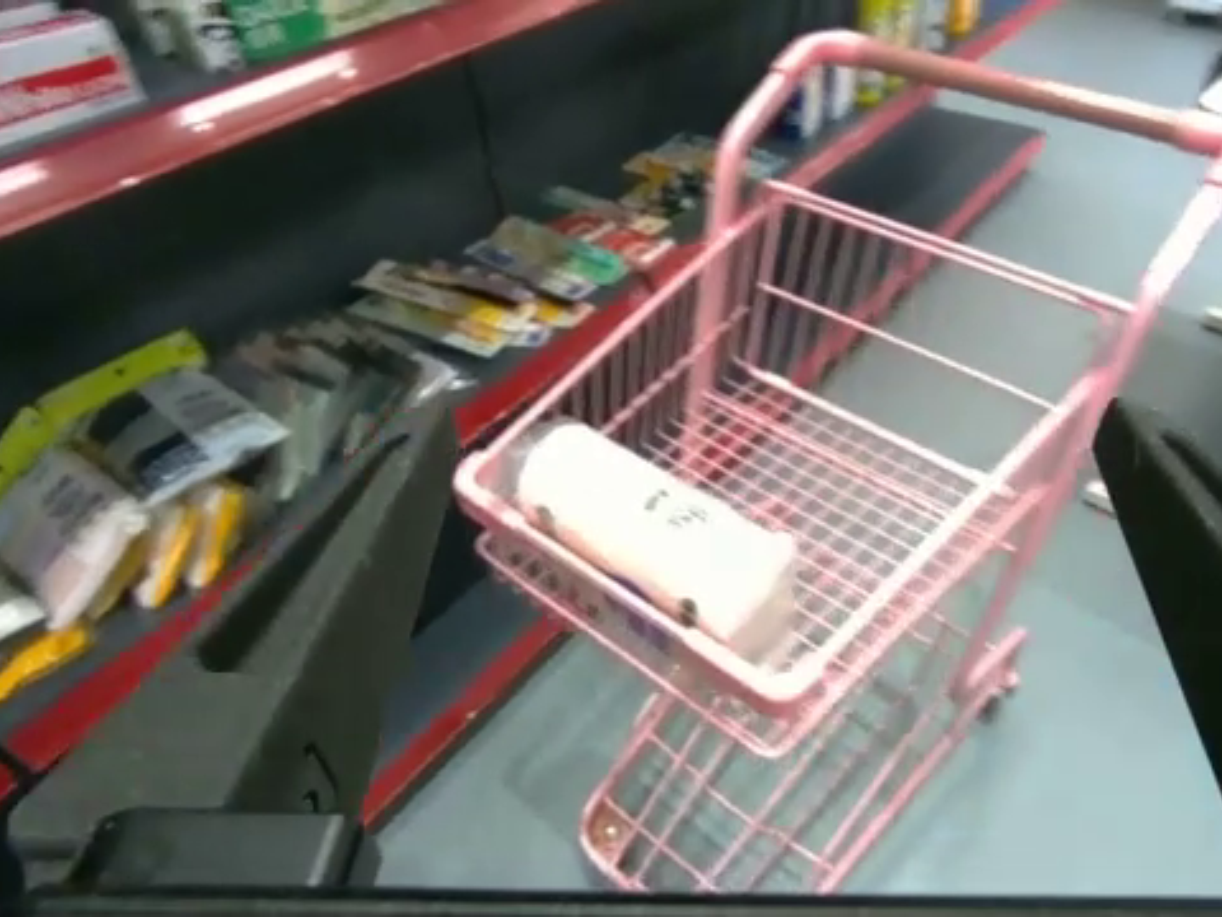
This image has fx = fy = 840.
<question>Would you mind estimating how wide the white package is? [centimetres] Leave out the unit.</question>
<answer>7.6</answer>
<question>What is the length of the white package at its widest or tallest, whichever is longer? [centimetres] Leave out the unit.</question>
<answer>21.4</answer>
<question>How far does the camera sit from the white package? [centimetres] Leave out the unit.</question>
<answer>54.2</answer>
